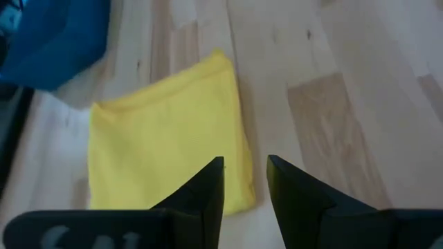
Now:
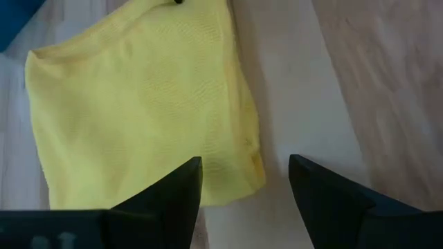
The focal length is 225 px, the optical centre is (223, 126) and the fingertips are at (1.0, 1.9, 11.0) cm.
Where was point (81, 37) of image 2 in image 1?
[132, 95]
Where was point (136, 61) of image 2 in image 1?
[172, 117]
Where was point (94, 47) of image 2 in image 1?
[141, 104]
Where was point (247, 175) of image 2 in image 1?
[245, 194]
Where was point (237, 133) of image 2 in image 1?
[240, 170]
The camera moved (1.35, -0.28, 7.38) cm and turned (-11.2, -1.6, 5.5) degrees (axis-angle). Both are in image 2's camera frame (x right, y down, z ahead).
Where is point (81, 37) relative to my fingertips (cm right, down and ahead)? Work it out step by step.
In image 1: (132, 95)
Lens distortion: small
With the camera's turn undone = (132, 95) rotated by (11.2, 1.6, -5.5) degrees = (131, 58)
Shift in x = 131 - 81 = 50 px
Pixels from centre = 131 - 223 = -92 px
Depth = (focal length * move right - pixels from centre * move ahead) / shift = (225 * 1.35 - (-92) * 7.38) / 50 = (303.75 - (-678.96)) / 50 = 982.71 / 50 = 19.7 cm
Right of the camera: about -12.6 cm
Down from the camera: about -8.0 cm
Offset = (right, down, depth) - fingertips = (-12.6, -8.0, 19.7) - (1.0, 1.9, 11.0) = (-13.6, -9.9, 8.7) cm
Would the fingertips close on that exact spot? no
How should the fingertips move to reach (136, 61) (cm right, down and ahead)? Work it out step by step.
In image 1: (172, 117)
Lens distortion: small
With the camera's turn undone = (172, 117) rotated by (11.2, 1.6, -5.5) degrees = (175, 77)
Shift in x = 175 - 136 = 39 px
Pixels from centre = 175 - 223 = -48 px
Depth = (focal length * move right - pixels from centre * move ahead) / shift = (225 * 1.35 - (-48) * 7.38) / 39 = (303.75 - (-354.24)) / 39 = 657.99 / 39 = 16.9 cm
Right of the camera = (x - centre x) * depth / focal length = (136 - 223) * 16.9 / 225 = -6.5 cm
Down from the camera = (y - centre y) * depth / focal length = (61 - 126) * 16.9 / 225 = -4.9 cm
Offset = (right, down, depth) - fingertips = (-6.5, -4.9, 16.9) - (1.0, 1.9, 11.0) = (-7.5, -6.8, 5.9) cm
Would the fingertips close on that exact spot? no
